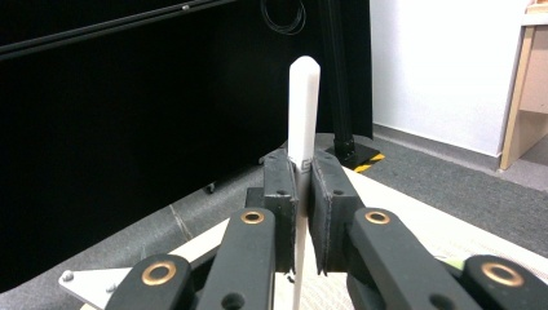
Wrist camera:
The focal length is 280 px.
[request] Need depth of the surface at (67,118) from the camera.
[reply] 111.5 centimetres.
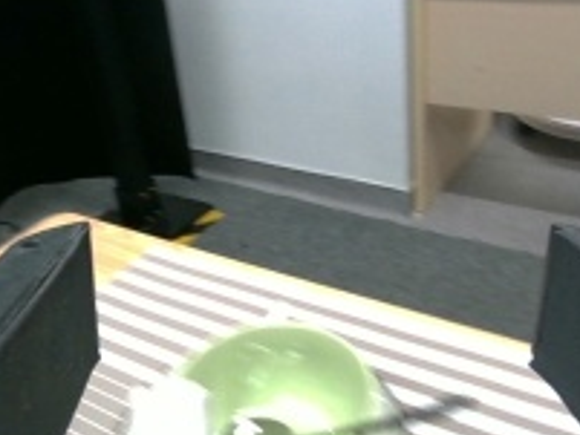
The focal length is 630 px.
[request] Need depth of the surface at (431,298) from the camera.
[reply] 140.9 centimetres.
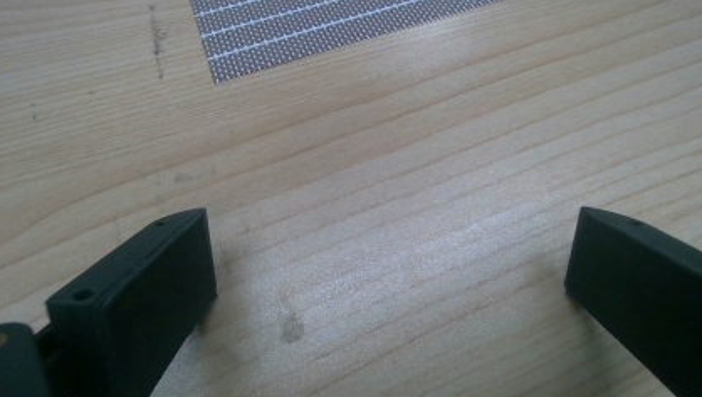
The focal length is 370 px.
[request] Need depth of the surface at (267,174) from the camera.
[reply] 11.6 centimetres.
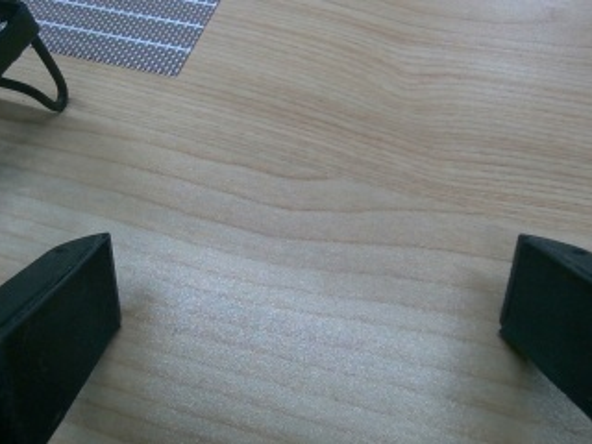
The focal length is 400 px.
[request] Need depth of the surface at (197,419) from the camera.
[reply] 8.6 centimetres.
